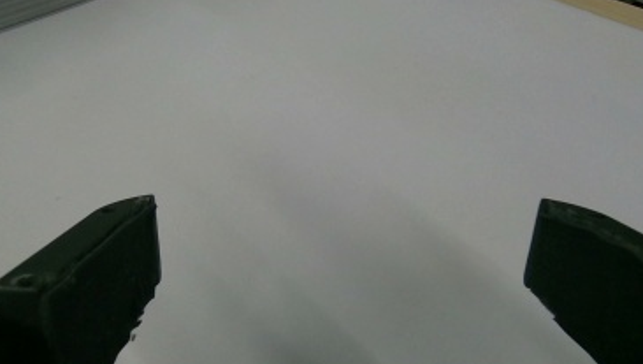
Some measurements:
**From where this photo was taken, how far away is the surface at [318, 238], in millimetres? Just the number.**
170

**Could you estimate how far the surface at [441, 153] is from the camera, in millimetres? Just the number.**
205

**How far is the surface at [482, 14] from the surface at [4, 247], in millimetres? Just the number.**
332

**depth check: the surface at [250, 171] vs the surface at [246, 9], which is farther**
surface at [246, 9]

**I need the depth offset of the surface at [92, 131] relative to the surface at [4, 247], please. In millimetres, please. Just the number.**
44

**Where along the depth axis is the surface at [482, 14], counting from the camera, in millimetres? Just the number.**
294

**Please determine how far apart the surface at [92, 131] and the surface at [250, 171] are. In millimetres, please. Just the number.**
94

